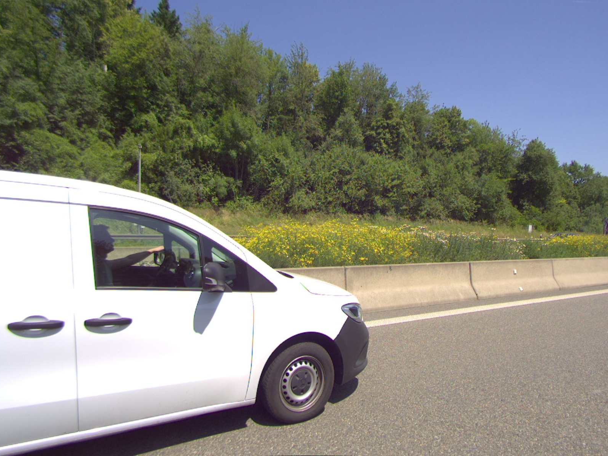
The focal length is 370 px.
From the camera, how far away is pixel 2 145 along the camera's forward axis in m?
30.3

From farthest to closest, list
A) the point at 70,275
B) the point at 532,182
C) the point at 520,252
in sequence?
the point at 532,182
the point at 520,252
the point at 70,275

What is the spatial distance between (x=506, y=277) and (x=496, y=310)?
2.65 metres

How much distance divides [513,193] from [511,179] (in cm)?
231

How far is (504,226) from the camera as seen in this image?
4962 centimetres

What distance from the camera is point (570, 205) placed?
77.9 metres

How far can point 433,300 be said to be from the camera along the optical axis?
7.67 meters

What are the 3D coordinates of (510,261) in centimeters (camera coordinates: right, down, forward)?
(524, 81, 935)

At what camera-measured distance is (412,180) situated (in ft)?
141

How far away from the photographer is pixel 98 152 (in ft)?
104

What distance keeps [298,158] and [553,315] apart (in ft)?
109

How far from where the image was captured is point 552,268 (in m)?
10.3

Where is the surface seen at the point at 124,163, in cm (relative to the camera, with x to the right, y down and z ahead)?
(-1411, -489, 2993)

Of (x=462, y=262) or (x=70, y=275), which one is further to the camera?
(x=462, y=262)

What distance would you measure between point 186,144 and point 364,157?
1970cm

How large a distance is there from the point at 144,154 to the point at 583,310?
29878 millimetres

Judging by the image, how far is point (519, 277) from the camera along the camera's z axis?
9444mm

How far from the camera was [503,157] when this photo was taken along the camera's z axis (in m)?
61.0

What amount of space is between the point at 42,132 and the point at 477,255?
31.7m

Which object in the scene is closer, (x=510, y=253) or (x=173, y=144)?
(x=510, y=253)

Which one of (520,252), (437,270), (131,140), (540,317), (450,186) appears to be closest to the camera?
(540,317)

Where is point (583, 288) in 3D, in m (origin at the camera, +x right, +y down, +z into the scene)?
(7.51, 1.57, 9.85)

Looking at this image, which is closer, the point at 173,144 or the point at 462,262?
the point at 462,262
